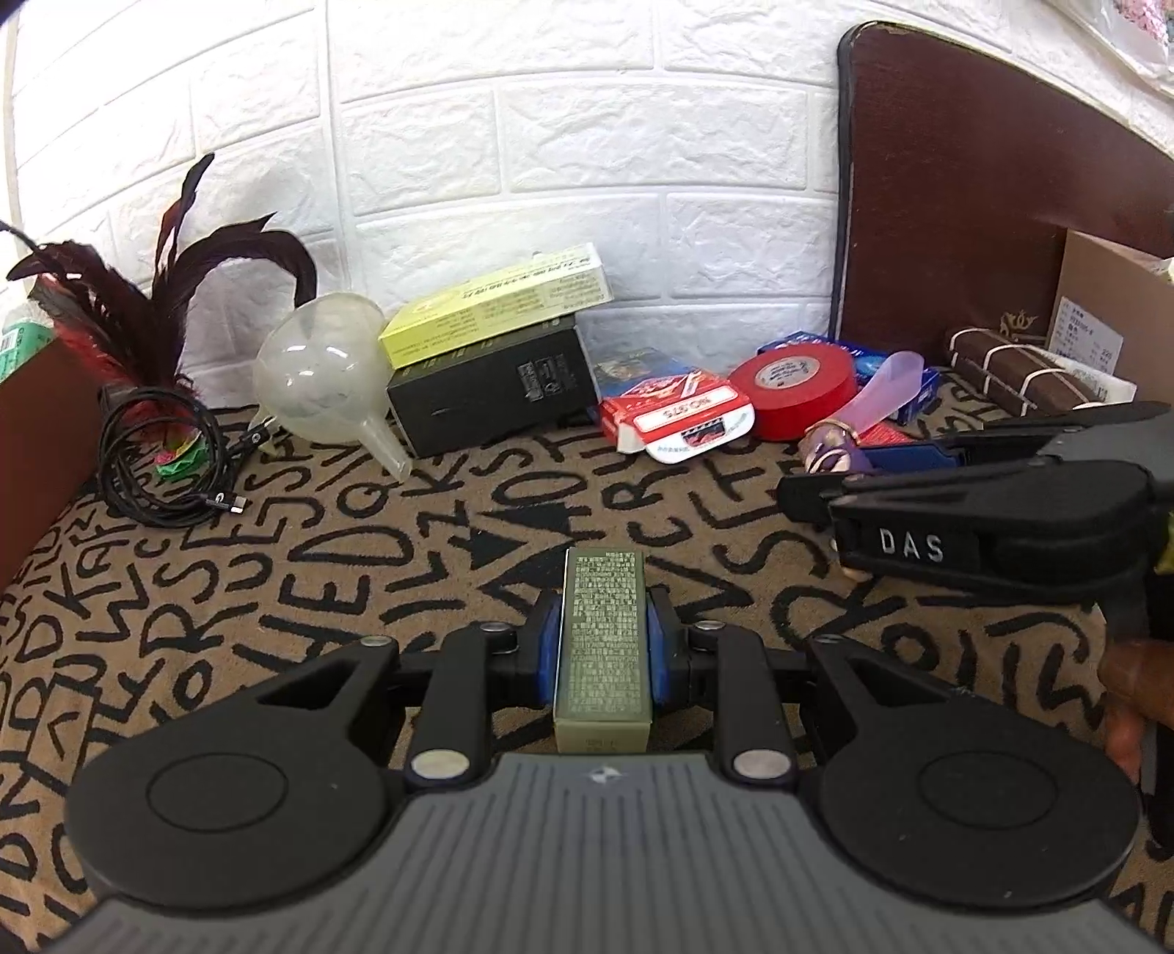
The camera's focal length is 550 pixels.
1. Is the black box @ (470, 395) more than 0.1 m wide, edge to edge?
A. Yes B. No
B.
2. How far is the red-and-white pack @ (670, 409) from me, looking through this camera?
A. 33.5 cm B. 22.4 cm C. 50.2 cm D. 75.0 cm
B.
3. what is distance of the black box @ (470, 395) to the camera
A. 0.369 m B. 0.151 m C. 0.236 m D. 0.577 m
C.
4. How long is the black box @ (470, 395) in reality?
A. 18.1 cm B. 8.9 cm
B.
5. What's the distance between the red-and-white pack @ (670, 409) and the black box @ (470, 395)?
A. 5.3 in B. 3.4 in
B.
